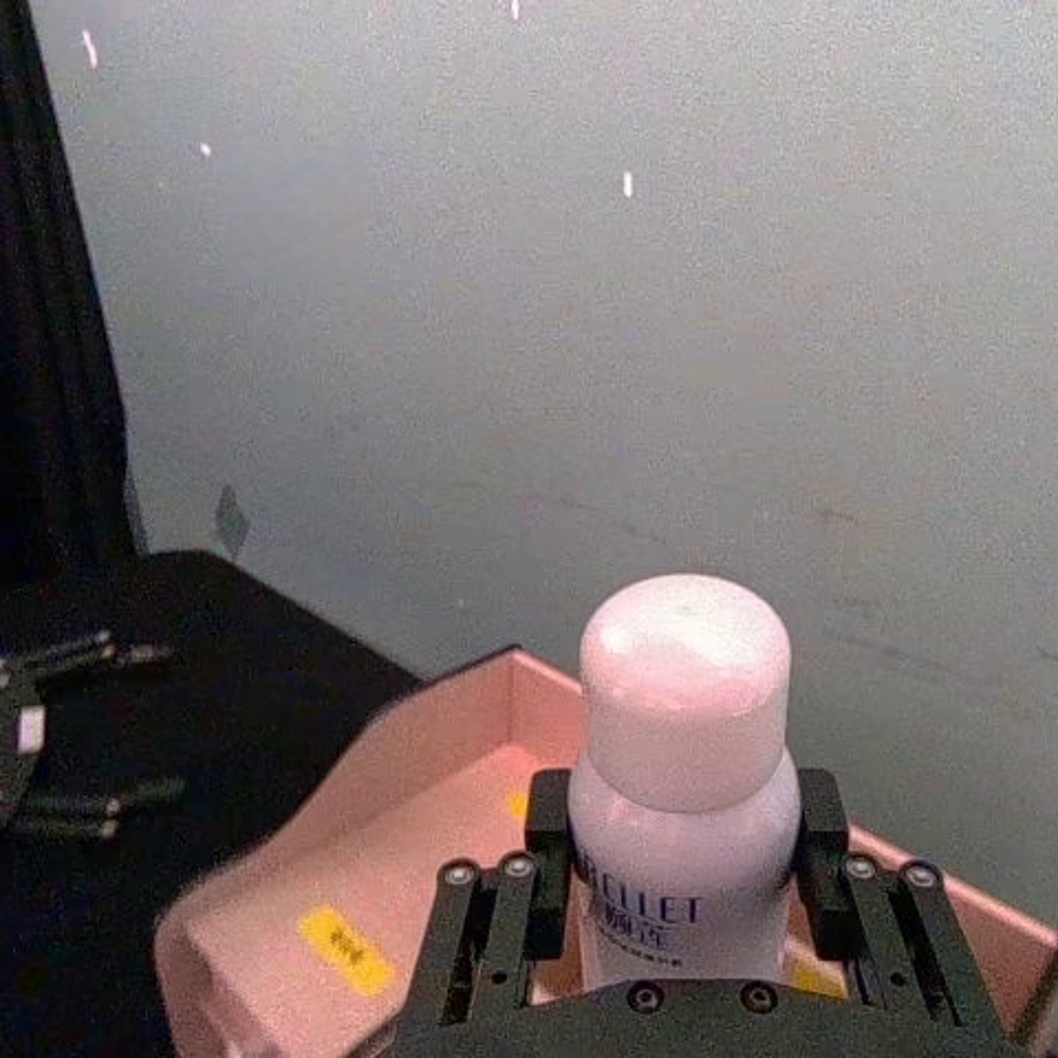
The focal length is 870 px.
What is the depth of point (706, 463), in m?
0.449
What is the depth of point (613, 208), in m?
0.441
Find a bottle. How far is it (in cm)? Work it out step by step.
Pixel: (684, 792)
Endpoints: (572, 785), (795, 774)
Apparent size = sqrt((795 - 572)^2 + (785 - 774)^2) = 223 px
Physical size: about 3.7 cm
Distance from the camera = focal length * physical size / apparent size = 870 * 3.7 / 223 = 14.4 cm
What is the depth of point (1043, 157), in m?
0.313
